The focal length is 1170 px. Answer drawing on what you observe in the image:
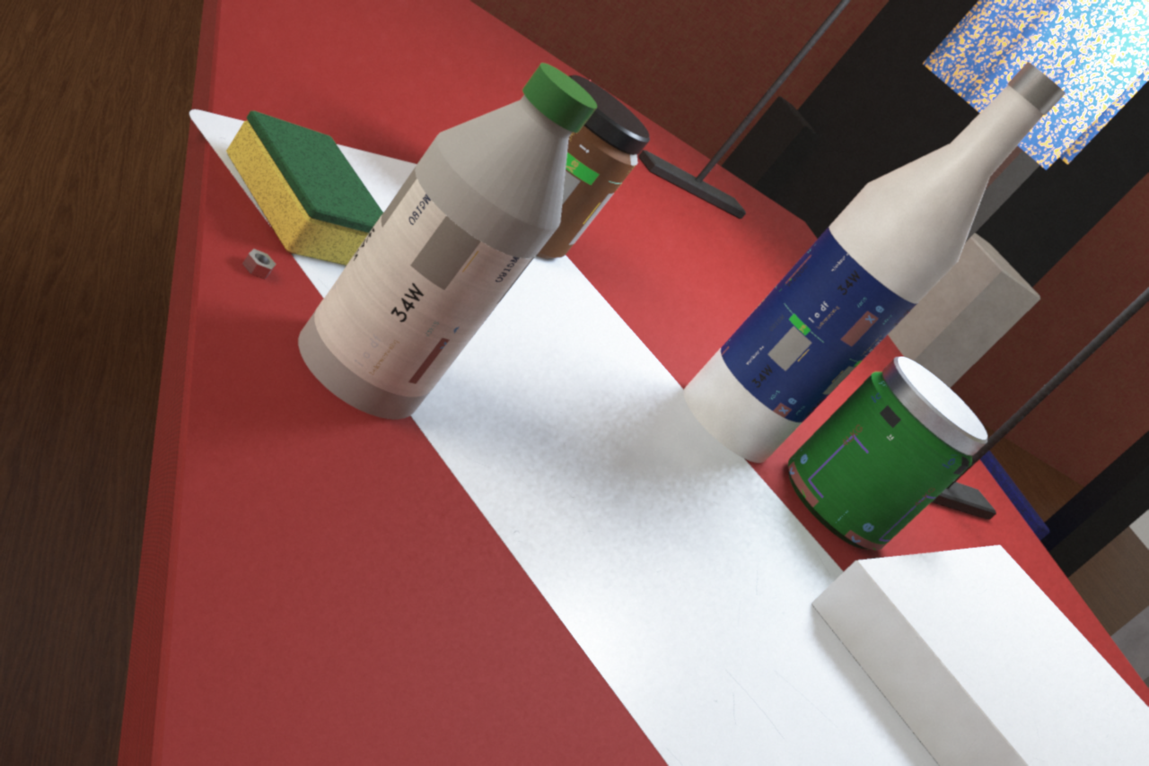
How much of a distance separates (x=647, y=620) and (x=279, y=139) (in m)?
0.319

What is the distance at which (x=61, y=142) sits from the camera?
6.610ft

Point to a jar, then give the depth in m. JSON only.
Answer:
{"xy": [885, 454], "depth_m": 0.761}

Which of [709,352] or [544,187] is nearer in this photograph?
[544,187]

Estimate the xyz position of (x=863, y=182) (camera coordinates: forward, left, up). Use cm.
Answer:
(306.6, -76.0, 52.7)

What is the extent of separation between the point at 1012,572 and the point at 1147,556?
4786mm

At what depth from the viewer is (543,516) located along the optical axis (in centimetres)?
56.6

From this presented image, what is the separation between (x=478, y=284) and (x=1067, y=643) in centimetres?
52.5

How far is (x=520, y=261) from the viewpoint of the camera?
0.511 metres

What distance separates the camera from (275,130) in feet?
2.072

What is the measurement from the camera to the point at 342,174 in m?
0.644

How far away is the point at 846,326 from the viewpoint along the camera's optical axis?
2.434 ft

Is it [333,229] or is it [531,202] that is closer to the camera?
[531,202]

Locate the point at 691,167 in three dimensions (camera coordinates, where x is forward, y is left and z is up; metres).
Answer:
(1.401, -0.141, 0.259)

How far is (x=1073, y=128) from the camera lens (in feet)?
3.243

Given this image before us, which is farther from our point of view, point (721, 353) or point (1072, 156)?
point (1072, 156)

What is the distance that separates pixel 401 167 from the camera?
2.614ft

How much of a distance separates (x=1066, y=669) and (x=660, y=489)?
1.011 feet
